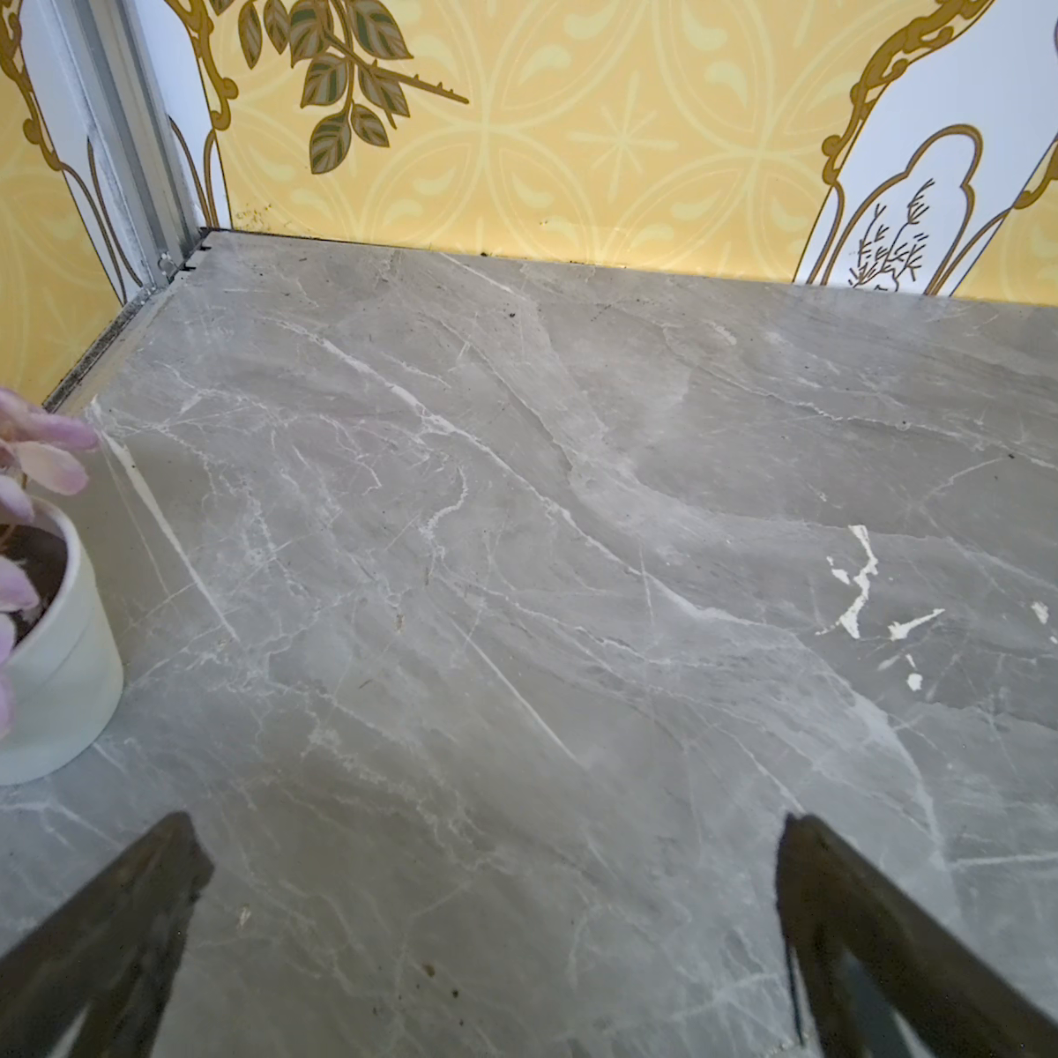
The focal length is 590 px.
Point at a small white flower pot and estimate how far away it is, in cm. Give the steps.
Pixel: (61, 670)
Opposite edges: (10, 784), (90, 562)
Span in pixels = sqrt((90 - 10)^2 + (784 - 562)^2) = 236 px
Actual span: about 6.6 cm
Depth = focal length * actual span / span in pixels = 590 * 6.6 / 236 = 16.5 cm
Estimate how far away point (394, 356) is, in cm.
33.1
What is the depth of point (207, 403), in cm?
29.8
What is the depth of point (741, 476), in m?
0.283
